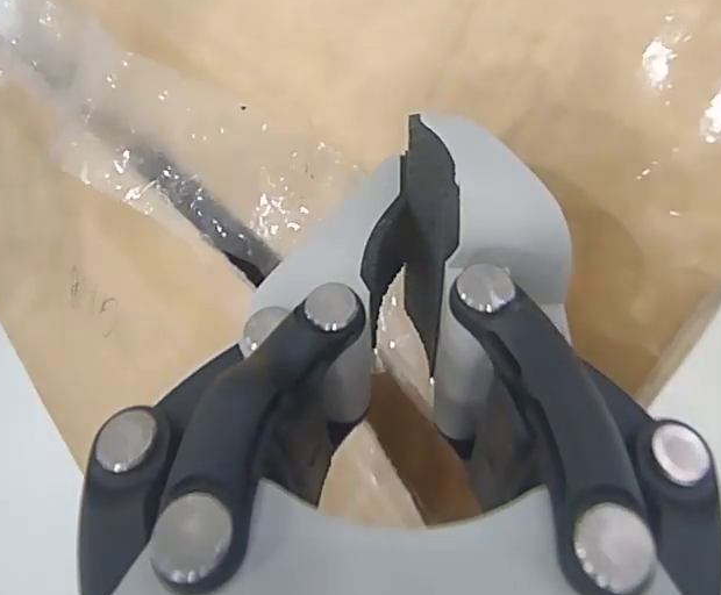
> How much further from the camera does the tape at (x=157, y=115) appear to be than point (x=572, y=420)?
~12.1 centimeters.
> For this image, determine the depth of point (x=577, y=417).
~7.2 centimeters.
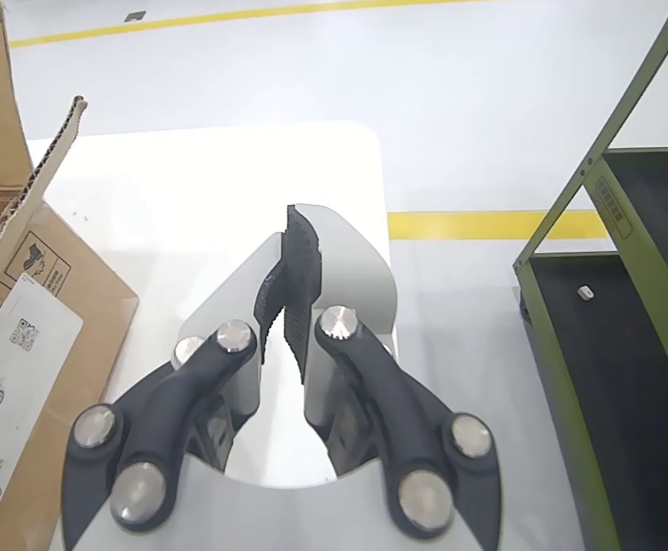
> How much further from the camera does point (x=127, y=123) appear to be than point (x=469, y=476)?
~140.6 centimeters.
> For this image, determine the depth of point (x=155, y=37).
~181.8 centimeters.
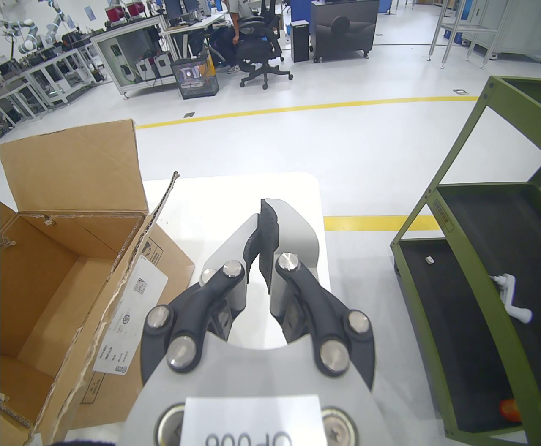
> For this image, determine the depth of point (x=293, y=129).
~181.2 centimeters.
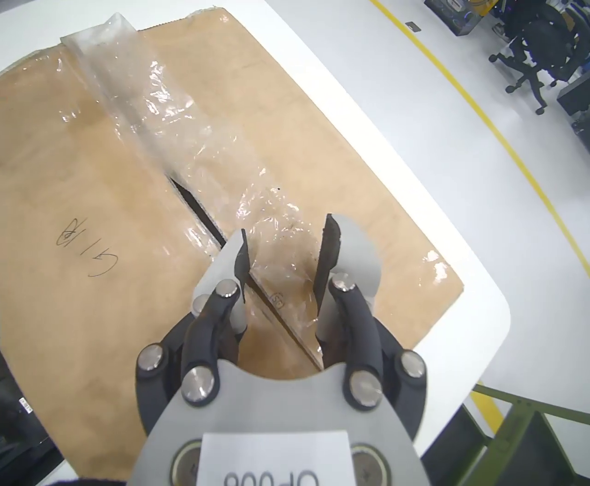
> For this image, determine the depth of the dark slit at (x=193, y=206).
~13.4 centimeters.
